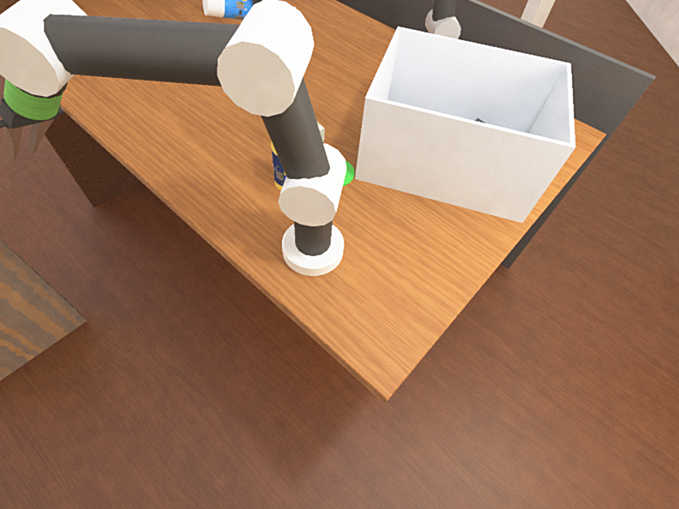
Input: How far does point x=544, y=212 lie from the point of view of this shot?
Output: 1.5m.
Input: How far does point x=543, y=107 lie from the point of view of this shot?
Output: 1.0m.
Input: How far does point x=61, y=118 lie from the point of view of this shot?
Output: 1.6m.
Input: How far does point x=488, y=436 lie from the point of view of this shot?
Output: 1.4m.
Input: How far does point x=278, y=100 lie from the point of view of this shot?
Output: 0.5m.
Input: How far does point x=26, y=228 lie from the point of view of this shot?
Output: 1.8m.
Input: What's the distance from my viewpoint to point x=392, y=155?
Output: 0.9m.
